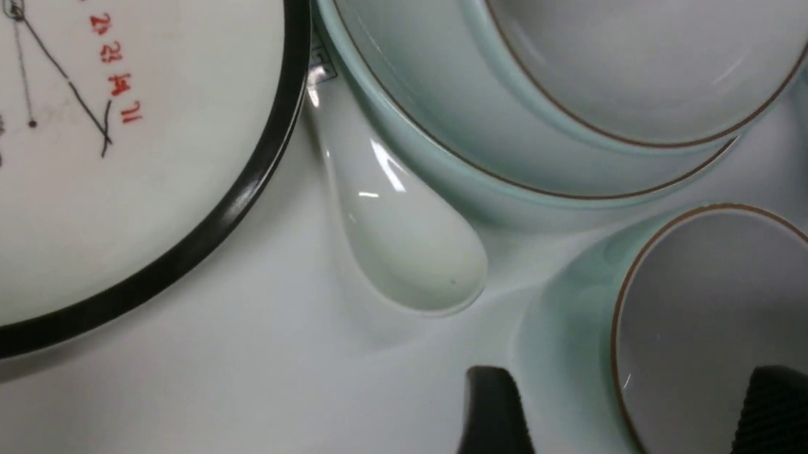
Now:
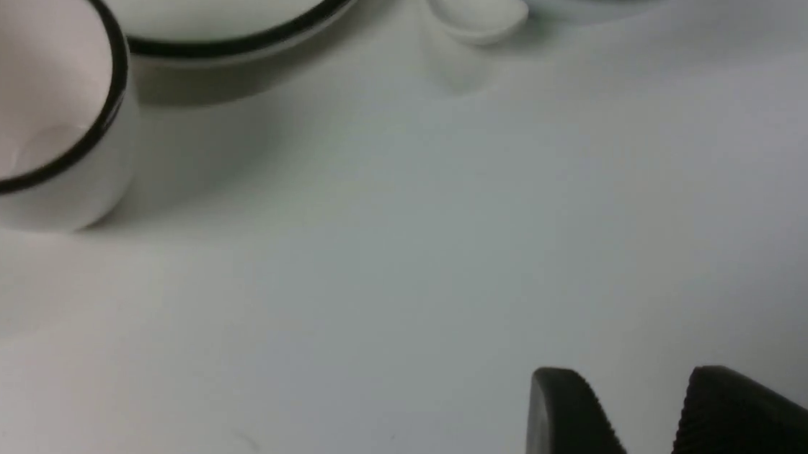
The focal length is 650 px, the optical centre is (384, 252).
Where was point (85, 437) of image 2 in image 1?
out of view
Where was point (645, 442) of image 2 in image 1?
out of view
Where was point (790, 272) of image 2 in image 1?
out of view
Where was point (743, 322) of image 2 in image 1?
out of view
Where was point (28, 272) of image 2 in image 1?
out of view
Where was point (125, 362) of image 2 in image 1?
out of view
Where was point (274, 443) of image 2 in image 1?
out of view
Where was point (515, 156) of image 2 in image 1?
hidden
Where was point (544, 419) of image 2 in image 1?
on the gripper
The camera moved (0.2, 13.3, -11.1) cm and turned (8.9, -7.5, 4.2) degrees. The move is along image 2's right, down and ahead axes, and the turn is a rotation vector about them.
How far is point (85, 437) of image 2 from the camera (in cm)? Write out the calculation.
Match in image 1: out of view, so can't triangulate
Estimated depth ≈ 24.5 cm
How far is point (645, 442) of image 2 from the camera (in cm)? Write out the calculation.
Match in image 1: out of view, so can't triangulate
Estimated depth ≈ 27.4 cm
